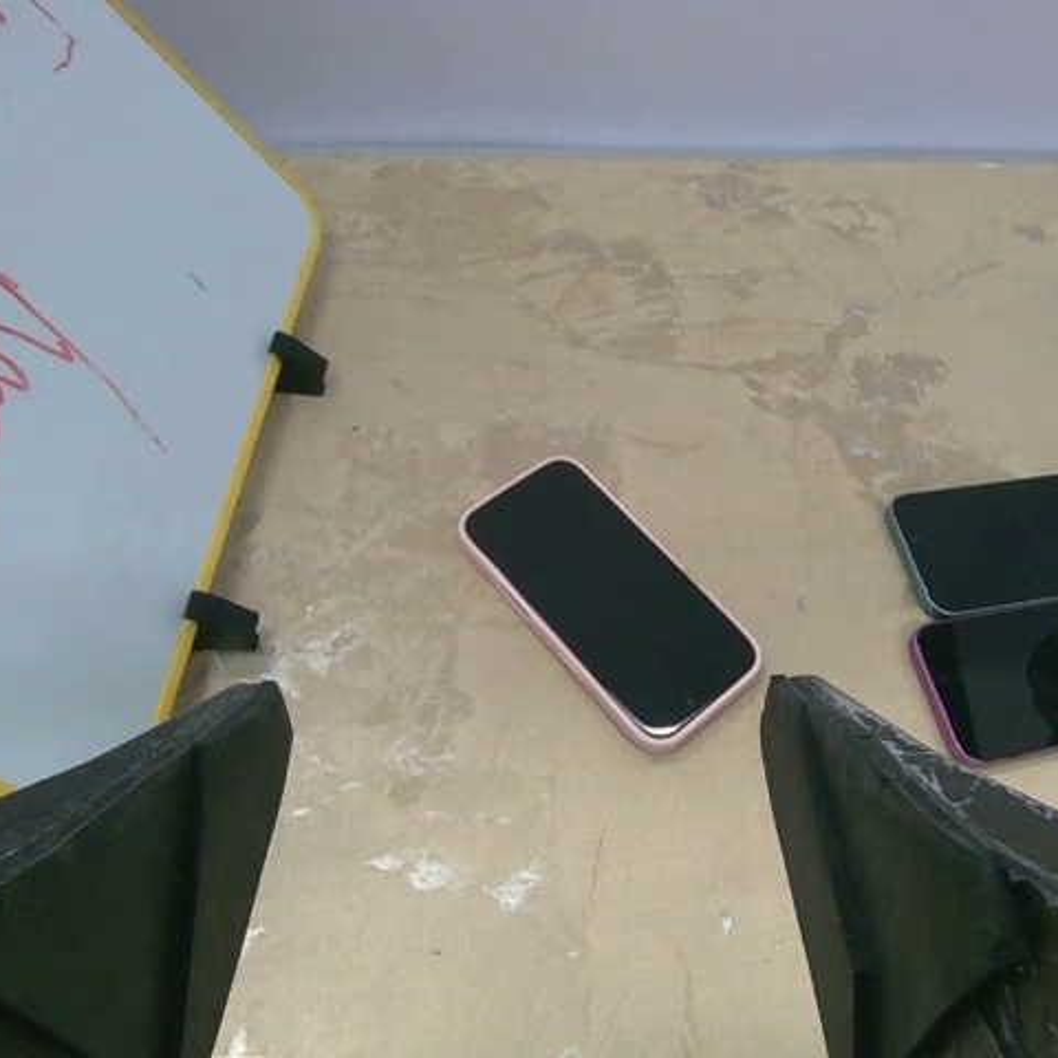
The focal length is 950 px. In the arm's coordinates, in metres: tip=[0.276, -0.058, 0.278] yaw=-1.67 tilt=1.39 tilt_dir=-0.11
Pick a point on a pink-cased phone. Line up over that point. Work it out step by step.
Pink-cased phone: at (651, 739)
Spot straight below the gripper: (495, 960)
Gap right in the picture ≈ 0.064 m
Gap up in the picture ≈ 0.089 m
Picture right, in the arm's axes = (cos(yaw), sin(yaw)) = (cos(-1.67), sin(-1.67)) = (-0.099, -0.995)
Picture up, in the arm's axes = (-sin(yaw), cos(yaw)) = (0.995, -0.099)
Move = gap right × picture right + gap up × picture up = 0.064 × (-0.099, -0.995) + 0.089 × (0.995, -0.099) = (0.082, -0.072) m
Target = tip + move = (0.276, -0.058) + (0.082, -0.072) = (0.358, -0.130) m
Distance to move = √(0.082² + (-0.072)²) = 0.109 m
Lined up before the move (within 0.02 m)? 0.109 ≥ 0.02, so no
